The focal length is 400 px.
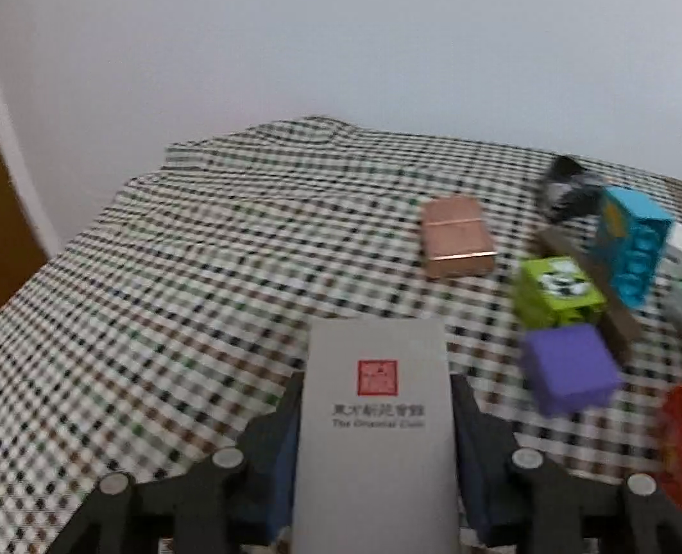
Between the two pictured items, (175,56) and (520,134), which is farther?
(175,56)

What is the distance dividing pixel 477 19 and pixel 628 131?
0.197 meters

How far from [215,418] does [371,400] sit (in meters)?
0.104

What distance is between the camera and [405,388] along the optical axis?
0.097 m

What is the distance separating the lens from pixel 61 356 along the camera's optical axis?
0.209m

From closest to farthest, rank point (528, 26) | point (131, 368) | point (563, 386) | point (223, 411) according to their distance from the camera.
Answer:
1. point (563, 386)
2. point (223, 411)
3. point (131, 368)
4. point (528, 26)

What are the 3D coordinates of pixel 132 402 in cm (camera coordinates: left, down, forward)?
(11.0, 6.4, 17.8)

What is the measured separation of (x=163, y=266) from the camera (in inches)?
10.49

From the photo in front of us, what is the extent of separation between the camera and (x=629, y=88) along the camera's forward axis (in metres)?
0.287

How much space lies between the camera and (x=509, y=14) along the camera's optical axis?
0.957 ft

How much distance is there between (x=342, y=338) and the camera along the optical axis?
0.364 feet

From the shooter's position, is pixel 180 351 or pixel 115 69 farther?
pixel 115 69

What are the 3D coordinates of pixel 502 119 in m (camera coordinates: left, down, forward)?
(-0.163, -0.164, 0.360)

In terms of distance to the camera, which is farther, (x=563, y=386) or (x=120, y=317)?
(x=120, y=317)

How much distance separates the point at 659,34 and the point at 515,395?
386 mm

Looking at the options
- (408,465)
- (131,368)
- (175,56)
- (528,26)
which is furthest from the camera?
(175,56)

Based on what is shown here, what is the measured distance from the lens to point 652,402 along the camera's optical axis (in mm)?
138

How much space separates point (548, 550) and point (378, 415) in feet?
0.178

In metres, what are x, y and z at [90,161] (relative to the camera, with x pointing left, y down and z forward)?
(0.434, -0.195, 0.558)

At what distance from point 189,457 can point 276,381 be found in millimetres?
56

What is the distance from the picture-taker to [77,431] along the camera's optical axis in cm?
16.6

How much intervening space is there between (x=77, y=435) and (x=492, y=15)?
0.458 meters

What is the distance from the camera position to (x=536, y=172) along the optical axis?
0.323 metres
